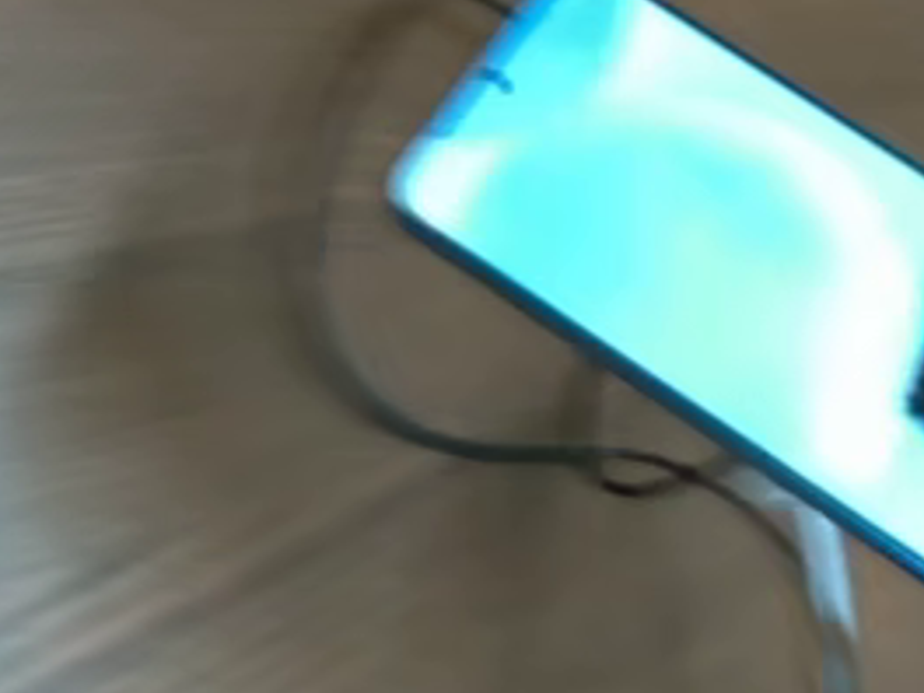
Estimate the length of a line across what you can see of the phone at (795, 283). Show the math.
True span ≈ 7.4 cm
Edges: (701, 428), (886, 147)
Span in pixels = sqrt((886 - 701)^2 + (428 - 147)^2) = 336 px
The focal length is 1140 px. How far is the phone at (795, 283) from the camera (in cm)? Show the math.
Distance = focal length * true span / span in pixels = 1140 * 7.4 / 336 = 25.1 cm
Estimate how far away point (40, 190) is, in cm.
35.8
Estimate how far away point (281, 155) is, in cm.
41.8
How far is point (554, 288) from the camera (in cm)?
23.7
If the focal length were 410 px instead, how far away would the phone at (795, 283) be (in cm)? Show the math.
Distance = focal length * true span / span in pixels = 410 * 7.4 / 336 = 9.0 cm
